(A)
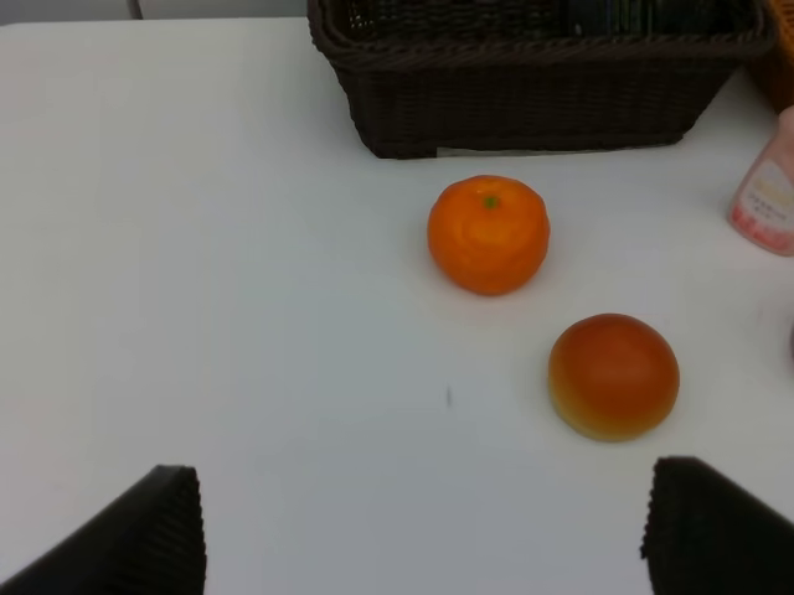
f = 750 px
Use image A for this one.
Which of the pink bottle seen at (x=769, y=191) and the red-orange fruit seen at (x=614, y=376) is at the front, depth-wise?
The red-orange fruit

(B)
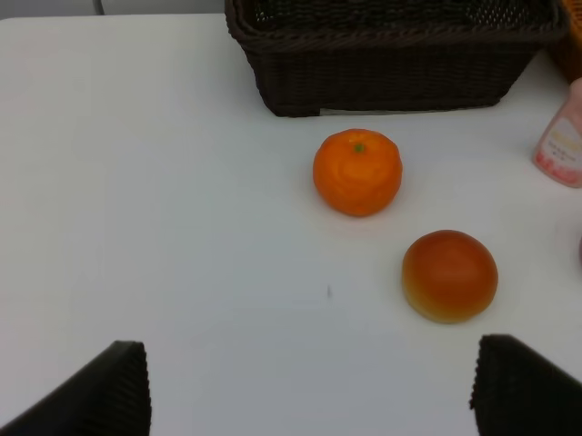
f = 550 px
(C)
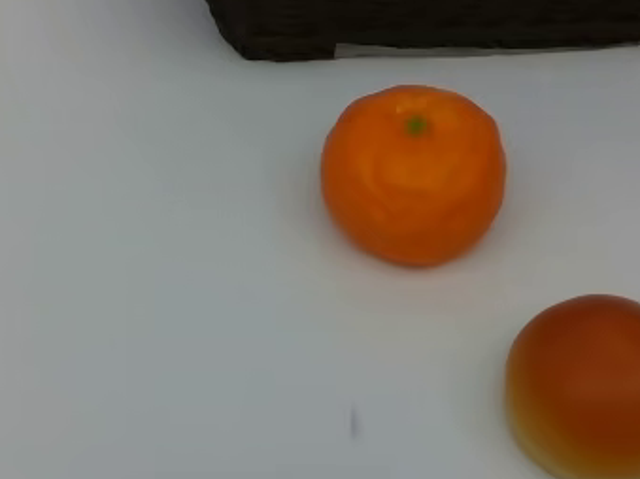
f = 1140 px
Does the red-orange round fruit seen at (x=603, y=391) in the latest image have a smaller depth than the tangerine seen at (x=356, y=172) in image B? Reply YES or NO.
YES

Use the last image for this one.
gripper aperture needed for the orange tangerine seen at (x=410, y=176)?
6.8 centimeters

